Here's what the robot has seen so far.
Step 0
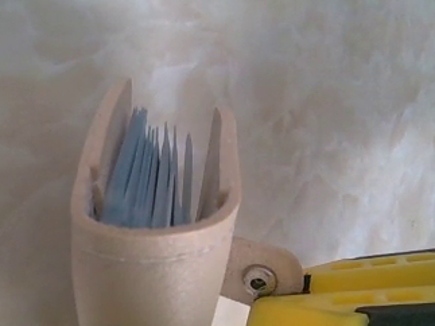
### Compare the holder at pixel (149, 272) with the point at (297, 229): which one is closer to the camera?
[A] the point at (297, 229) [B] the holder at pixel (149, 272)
[B] the holder at pixel (149, 272)

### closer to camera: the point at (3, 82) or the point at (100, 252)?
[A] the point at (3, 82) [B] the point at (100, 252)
[B] the point at (100, 252)

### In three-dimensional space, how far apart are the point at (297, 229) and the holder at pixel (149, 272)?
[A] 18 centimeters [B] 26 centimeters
[A] 18 centimeters

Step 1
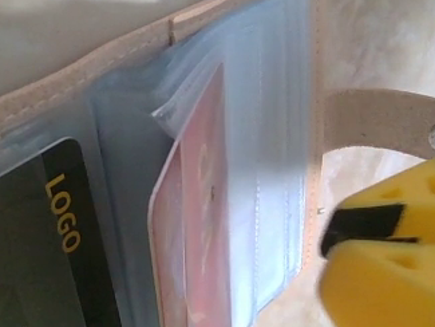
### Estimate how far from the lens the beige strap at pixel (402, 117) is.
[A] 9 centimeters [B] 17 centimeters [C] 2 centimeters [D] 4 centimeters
[B] 17 centimeters

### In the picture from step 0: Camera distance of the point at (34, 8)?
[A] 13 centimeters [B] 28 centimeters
[A] 13 centimeters

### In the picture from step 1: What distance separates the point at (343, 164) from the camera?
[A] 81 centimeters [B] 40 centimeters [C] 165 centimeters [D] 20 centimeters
[D] 20 centimeters

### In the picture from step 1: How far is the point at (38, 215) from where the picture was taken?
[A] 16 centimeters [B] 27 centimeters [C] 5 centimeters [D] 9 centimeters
[D] 9 centimeters

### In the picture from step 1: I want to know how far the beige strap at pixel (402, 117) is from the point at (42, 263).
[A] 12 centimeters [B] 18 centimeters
[A] 12 centimeters

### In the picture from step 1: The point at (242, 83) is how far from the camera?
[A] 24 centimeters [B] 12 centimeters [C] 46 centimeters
[B] 12 centimeters

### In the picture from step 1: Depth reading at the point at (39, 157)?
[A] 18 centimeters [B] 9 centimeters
[B] 9 centimeters

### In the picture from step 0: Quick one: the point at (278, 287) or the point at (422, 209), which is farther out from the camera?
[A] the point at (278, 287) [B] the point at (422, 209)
[B] the point at (422, 209)

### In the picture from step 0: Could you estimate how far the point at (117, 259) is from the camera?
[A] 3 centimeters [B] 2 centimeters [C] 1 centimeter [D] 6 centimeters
[D] 6 centimeters

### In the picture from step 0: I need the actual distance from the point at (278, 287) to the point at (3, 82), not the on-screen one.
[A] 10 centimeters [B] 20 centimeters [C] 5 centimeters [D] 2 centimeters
[A] 10 centimeters

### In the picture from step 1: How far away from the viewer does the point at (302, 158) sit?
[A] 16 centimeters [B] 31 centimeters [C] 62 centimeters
[A] 16 centimeters

